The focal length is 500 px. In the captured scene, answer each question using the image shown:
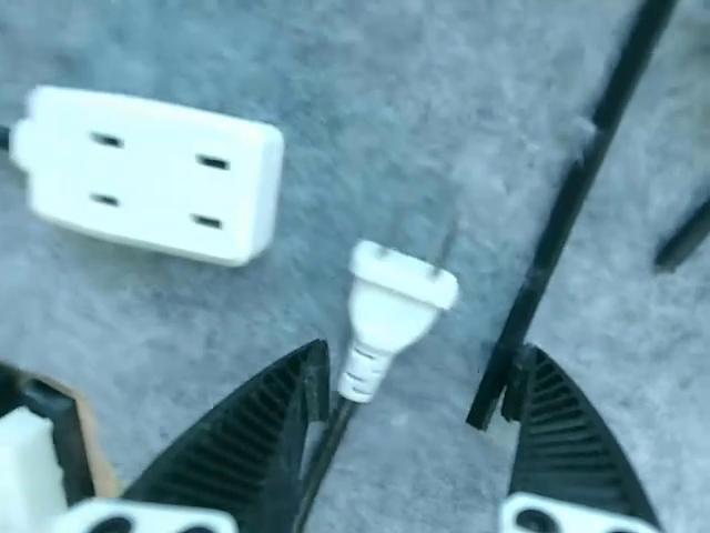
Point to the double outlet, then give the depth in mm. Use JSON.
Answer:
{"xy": [145, 177], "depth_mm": 101}

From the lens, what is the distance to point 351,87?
0.109 meters

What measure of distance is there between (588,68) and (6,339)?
0.159 meters

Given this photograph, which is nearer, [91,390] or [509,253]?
[509,253]

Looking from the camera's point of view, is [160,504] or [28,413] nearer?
[160,504]

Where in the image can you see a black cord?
[566, 212]

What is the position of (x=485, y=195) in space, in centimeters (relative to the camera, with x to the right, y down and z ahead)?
(2.7, -1.6, 11.2)

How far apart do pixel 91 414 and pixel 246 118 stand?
0.094 metres

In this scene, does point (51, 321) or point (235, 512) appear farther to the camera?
point (51, 321)

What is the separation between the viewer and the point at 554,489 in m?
0.081

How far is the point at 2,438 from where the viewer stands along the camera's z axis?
132 mm

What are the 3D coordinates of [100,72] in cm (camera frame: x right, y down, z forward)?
(-6.1, -4.5, 11.5)

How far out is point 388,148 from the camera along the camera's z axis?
0.112 m

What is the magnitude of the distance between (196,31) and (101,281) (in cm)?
6.6

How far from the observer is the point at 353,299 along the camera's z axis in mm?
115

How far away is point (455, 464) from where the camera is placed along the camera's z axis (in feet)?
0.431

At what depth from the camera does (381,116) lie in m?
0.110

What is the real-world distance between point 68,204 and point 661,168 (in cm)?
12.6

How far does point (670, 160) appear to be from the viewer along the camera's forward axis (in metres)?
0.106
